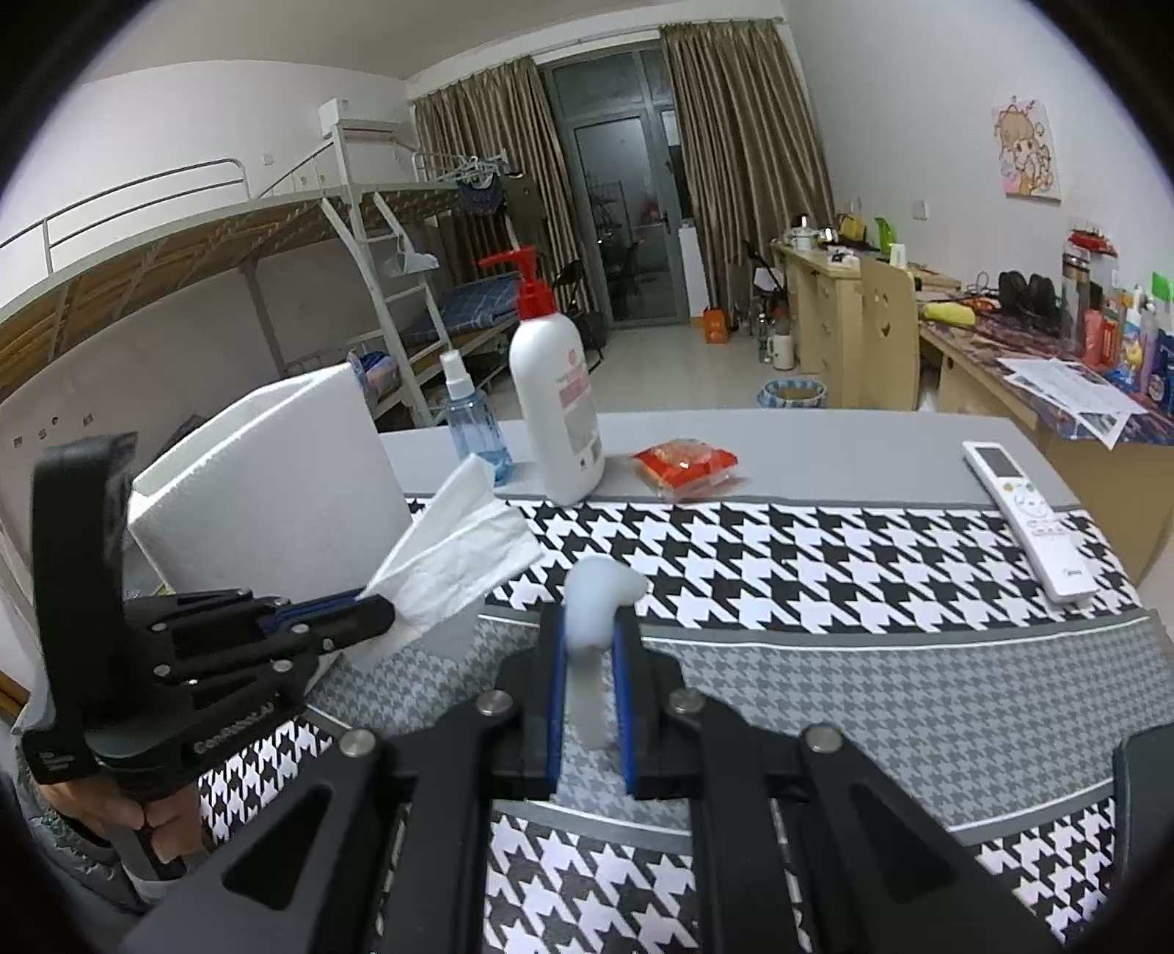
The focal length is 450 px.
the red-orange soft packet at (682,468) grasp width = 0.08 m
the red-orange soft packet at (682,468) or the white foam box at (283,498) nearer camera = The white foam box
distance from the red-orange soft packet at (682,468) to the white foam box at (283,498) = 0.27 m
